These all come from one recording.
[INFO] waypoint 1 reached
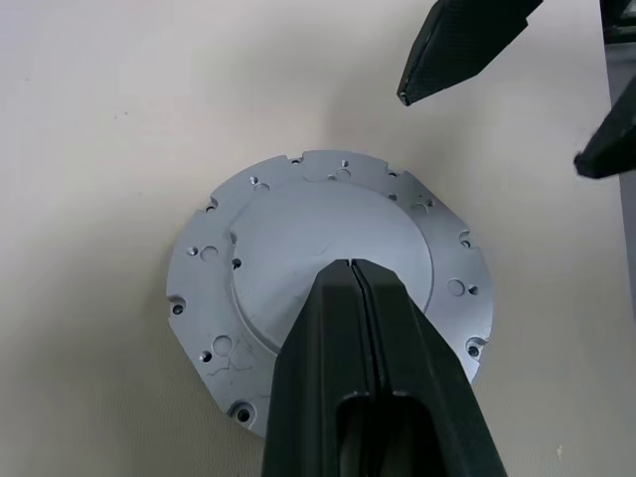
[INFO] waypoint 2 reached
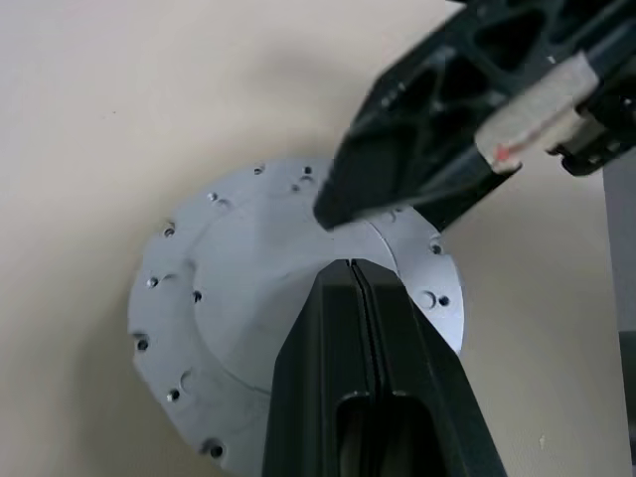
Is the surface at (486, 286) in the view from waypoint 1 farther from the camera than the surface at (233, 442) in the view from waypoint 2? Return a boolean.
True
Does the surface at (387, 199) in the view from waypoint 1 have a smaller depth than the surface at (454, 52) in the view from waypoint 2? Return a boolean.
False
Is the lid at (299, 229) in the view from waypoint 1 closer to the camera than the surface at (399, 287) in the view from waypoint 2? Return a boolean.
False
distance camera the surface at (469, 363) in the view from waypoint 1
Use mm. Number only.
104
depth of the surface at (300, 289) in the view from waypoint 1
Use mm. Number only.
108
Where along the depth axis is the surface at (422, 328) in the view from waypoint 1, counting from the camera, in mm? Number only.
67
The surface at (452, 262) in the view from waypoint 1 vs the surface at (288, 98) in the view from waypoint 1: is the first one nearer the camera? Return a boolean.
True
